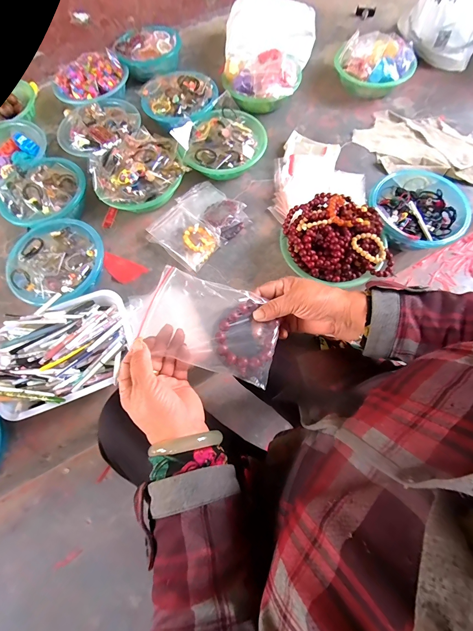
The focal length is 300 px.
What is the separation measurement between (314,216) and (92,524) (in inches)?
35.48

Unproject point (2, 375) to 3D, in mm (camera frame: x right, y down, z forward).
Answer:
(-468, 121, 596)

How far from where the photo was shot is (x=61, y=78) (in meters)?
0.94

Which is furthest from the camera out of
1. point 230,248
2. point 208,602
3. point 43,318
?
point 230,248

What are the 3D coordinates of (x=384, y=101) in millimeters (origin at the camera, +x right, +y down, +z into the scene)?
(475, -688, 959)

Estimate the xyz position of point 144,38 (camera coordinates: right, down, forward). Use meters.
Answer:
(-0.313, -0.940, 1.011)

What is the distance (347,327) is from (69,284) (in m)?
0.61

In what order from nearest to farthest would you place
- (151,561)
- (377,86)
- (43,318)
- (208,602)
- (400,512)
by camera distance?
(400,512), (208,602), (151,561), (43,318), (377,86)

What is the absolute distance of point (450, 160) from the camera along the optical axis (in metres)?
0.85

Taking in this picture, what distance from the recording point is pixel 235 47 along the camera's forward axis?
103.9 cm

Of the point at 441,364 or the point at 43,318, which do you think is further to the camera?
the point at 43,318

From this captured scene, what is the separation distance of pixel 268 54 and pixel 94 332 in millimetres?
980

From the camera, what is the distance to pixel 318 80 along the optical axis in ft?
3.42

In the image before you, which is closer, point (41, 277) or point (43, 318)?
point (43, 318)

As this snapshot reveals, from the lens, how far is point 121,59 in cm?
97.6

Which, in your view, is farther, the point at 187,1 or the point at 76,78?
the point at 187,1

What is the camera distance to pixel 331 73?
1032 millimetres

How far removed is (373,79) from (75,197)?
3.073ft

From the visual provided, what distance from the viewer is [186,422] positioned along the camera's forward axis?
302 mm

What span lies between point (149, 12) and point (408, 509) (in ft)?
5.11

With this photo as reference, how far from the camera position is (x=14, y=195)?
2.474 feet

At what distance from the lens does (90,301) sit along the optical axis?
0.65 metres

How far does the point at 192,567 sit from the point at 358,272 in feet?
1.98
